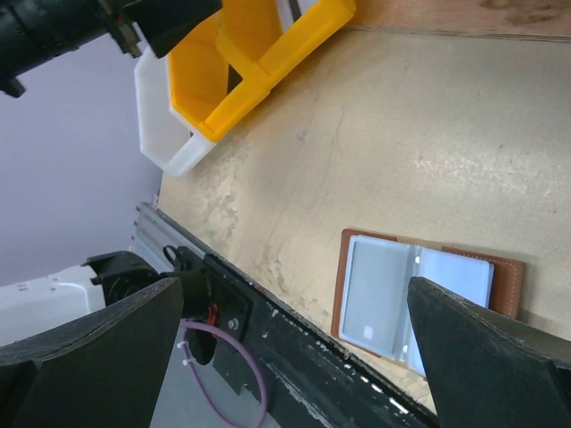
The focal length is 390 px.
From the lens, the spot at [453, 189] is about 28.9 cm away.
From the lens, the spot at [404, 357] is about 30.1 cm away.
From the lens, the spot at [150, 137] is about 56.8 cm away.
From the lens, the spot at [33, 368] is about 6.5 cm away.
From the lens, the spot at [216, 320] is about 50.6 cm away.
